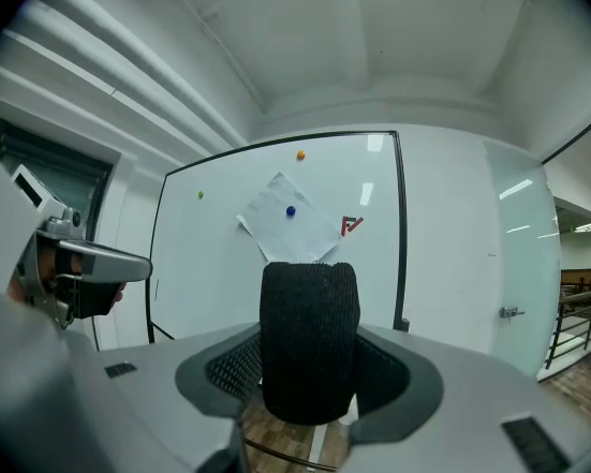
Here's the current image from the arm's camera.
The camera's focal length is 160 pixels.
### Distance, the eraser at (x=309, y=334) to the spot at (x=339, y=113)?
2081 mm

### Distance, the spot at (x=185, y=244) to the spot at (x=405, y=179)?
1459 mm

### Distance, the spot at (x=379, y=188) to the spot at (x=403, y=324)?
379 mm

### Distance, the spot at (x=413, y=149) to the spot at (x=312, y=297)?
1551 mm

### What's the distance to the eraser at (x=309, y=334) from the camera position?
80 mm

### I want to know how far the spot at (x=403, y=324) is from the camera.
336 mm

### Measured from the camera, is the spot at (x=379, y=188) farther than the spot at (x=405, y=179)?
nope

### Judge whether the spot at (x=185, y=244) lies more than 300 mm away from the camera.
yep

